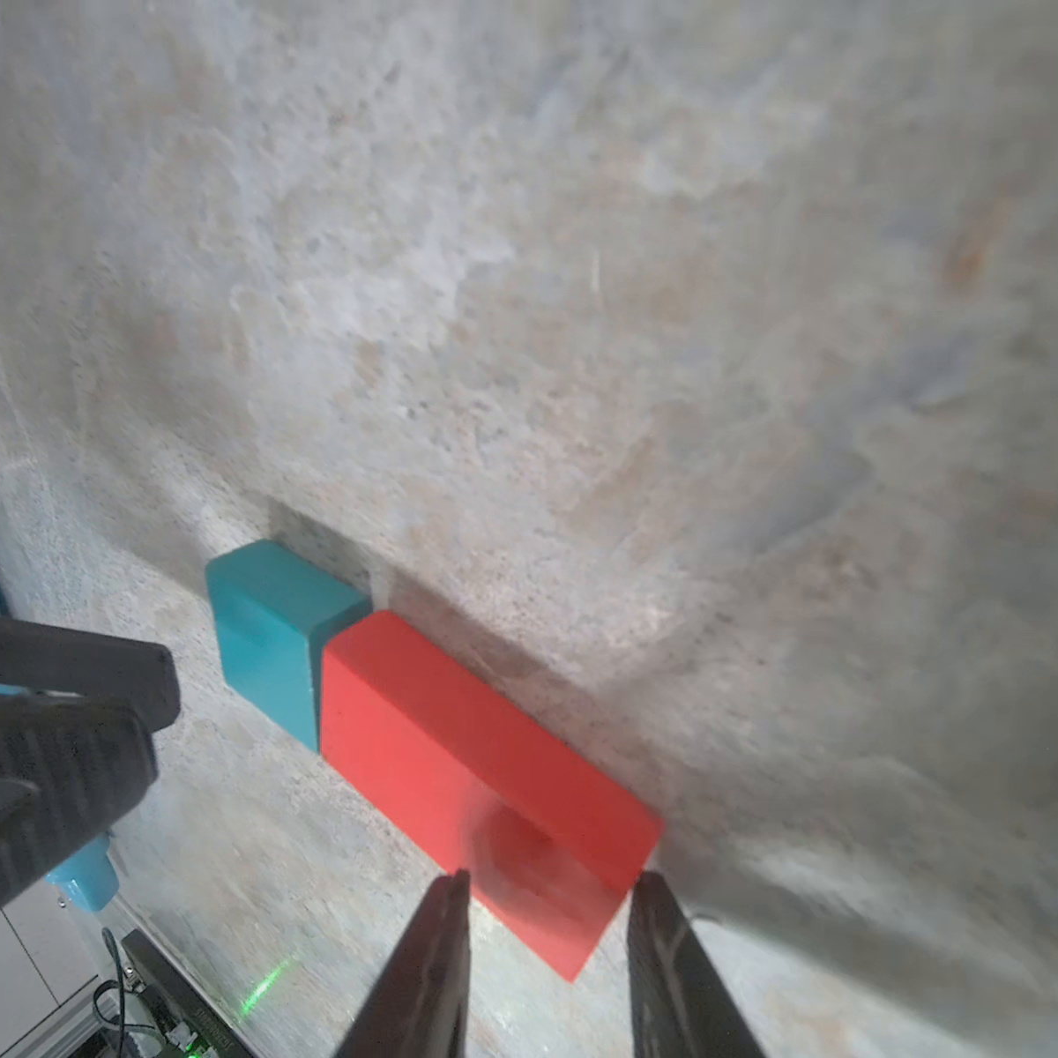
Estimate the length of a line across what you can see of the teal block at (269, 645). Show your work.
Real span ≈ 3.0 cm
Endpoints: (241, 694), (315, 567)
Apparent span = √((315 - 241)² + (694 - 567)²) = 147 px
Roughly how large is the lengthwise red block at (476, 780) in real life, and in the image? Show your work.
Real span ≈ 6.0 cm
Endpoints: (325, 648), (619, 905)
Apparent span = √((619 - 325)² + (905 - 648)²) = 390 px
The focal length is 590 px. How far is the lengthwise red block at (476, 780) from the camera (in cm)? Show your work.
Distance = focal length · real span / apparent span = 590 · 6.0 / 390 = 9.1 cm
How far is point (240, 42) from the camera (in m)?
0.087
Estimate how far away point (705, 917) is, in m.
0.099
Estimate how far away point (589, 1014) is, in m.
0.130
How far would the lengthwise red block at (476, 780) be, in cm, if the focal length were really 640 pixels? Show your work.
Distance = focal length · real span / apparent span = 640 · 6.0 / 390 = 9.8 cm
